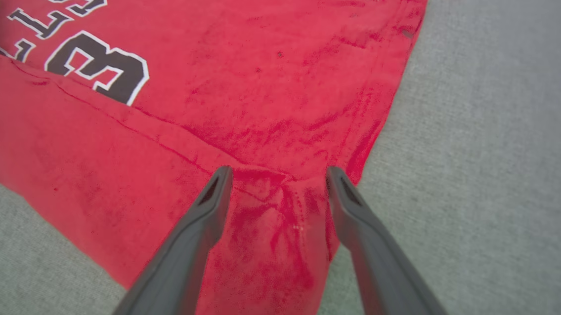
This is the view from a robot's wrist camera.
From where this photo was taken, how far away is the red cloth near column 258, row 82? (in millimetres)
About 147 millimetres
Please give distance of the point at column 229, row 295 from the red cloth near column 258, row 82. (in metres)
About 0.116 metres
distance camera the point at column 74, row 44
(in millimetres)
About 165 millimetres
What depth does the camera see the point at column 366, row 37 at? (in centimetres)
About 15.9 centimetres
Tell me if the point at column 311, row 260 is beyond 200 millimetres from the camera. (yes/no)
No
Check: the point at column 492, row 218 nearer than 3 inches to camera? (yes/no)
No
